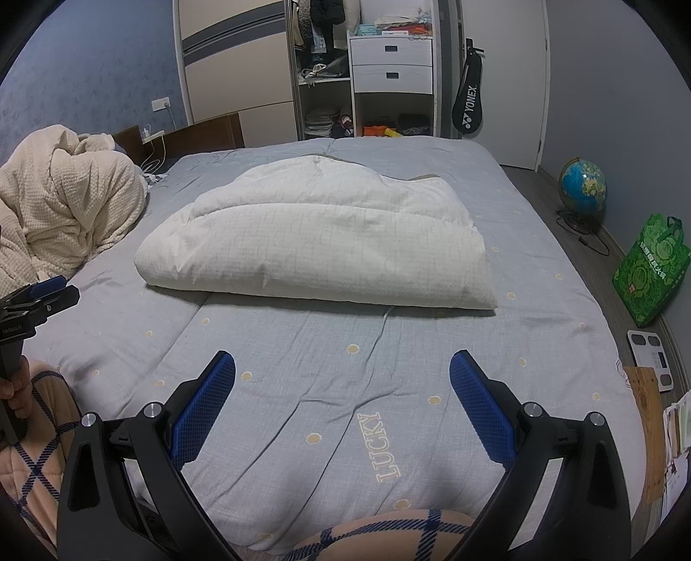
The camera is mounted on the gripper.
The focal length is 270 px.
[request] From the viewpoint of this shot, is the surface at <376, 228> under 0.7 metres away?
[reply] Yes
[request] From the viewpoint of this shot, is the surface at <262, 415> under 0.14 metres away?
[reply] No
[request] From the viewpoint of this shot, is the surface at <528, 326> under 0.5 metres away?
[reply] Yes
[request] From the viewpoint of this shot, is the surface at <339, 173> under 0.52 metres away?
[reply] Yes
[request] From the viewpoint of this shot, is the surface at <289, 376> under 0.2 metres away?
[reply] No
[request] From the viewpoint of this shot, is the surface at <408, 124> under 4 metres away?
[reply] Yes
